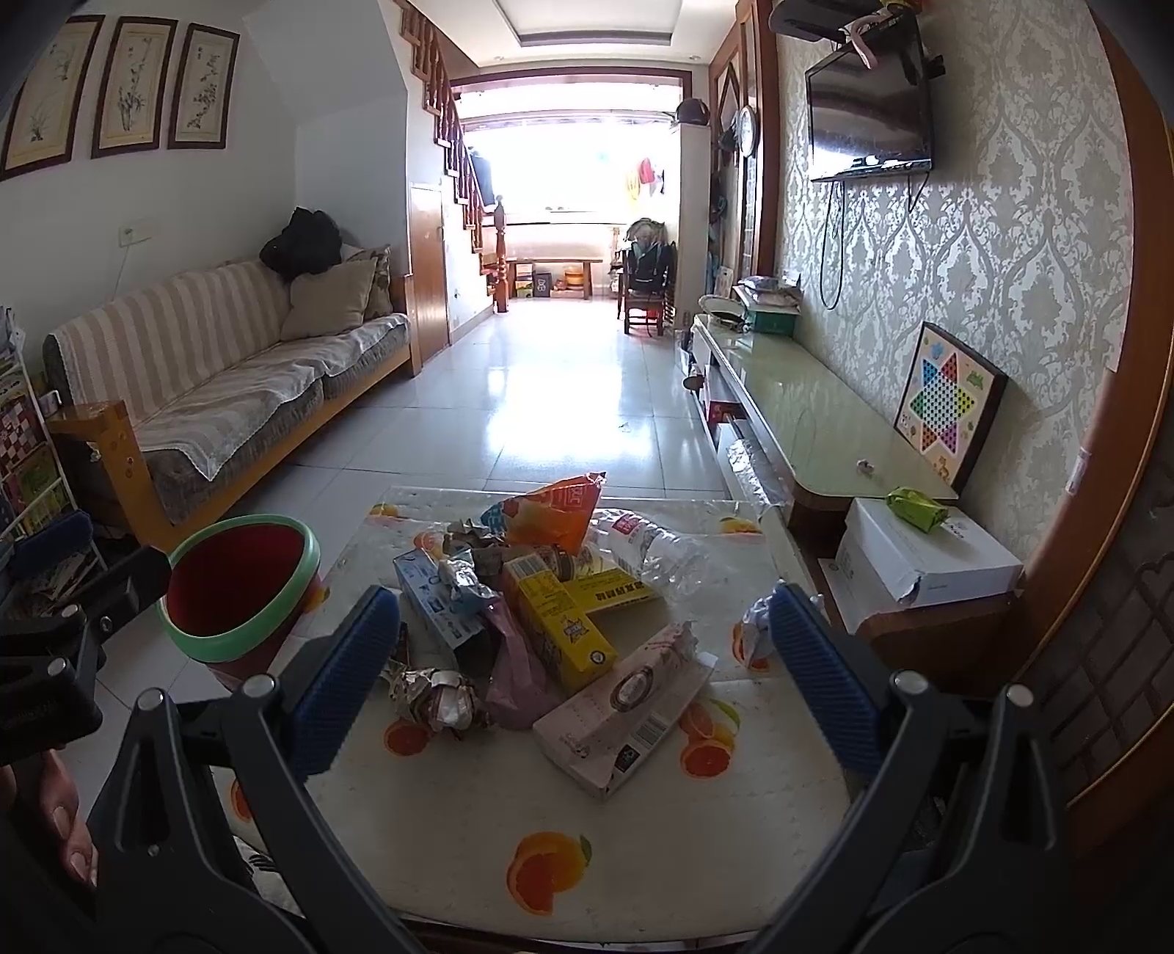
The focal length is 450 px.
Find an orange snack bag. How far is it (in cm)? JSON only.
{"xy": [558, 511], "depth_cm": 43.5}
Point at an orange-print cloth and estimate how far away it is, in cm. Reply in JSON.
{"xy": [456, 815], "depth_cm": 24.6}
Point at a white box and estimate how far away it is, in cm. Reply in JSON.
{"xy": [925, 551], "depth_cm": 54.0}
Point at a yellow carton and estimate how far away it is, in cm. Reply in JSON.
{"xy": [562, 624], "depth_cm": 34.9}
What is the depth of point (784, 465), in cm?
82.2
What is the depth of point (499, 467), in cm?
157.3
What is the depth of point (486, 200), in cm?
349.6
